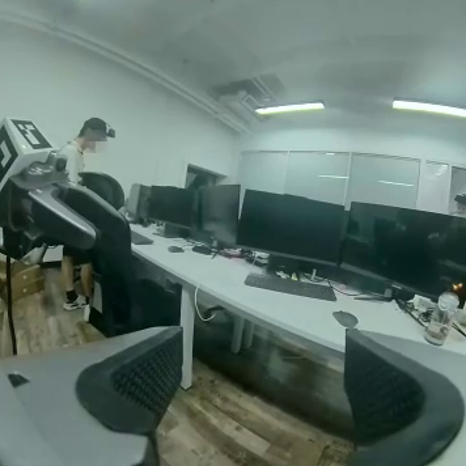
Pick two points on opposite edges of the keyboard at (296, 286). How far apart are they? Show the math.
Physical size ≈ 42.0 cm
Opposite edges: (247, 277), (334, 294)
Size in pixels = √((334 − 247)² + (294 − 277)²) = 89 px
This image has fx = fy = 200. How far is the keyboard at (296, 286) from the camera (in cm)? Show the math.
Depth = focal length × physical size ÷ size in pixels = 200 × 42.0 ÷ 89 = 94.4 cm
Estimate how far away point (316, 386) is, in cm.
113.2
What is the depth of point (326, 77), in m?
2.741
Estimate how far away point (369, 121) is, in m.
2.998
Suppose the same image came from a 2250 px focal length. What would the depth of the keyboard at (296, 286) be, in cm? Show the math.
Depth = focal length × physical size ÷ size in pixels = 2250 × 42.0 ÷ 89 = 1061.8 cm
